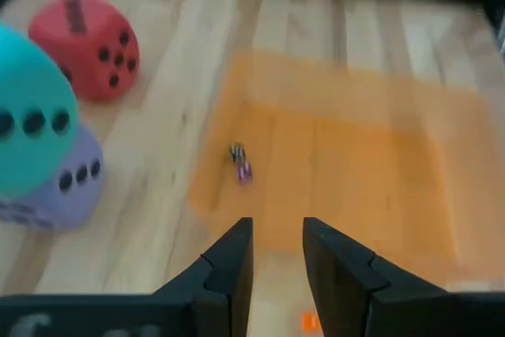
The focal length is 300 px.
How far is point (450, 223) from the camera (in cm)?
29.6
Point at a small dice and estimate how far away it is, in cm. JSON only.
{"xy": [79, 29], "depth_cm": 28.6}
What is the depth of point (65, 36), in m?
0.280
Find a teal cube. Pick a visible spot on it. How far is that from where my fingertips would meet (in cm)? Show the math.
Where the fingertips would meet: pixel (281, 225), depth ≈ 11.0 cm
Teal cube: pixel (15, 103), depth ≈ 16.3 cm
Forward = object depth − fingertip depth = 16.3 − 11.0 = 5.3 cm
Right of the fingertips ≈ -14.0 cm
Down from the fingertips ≈ -5.6 cm
Total distance = √(forward² + right² + down²) = √(5.3² + (-14.0)² + (-5.6)²) = 16.0 cm
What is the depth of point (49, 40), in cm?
28.2
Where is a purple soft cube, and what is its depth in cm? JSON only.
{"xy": [57, 207], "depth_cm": 22.9}
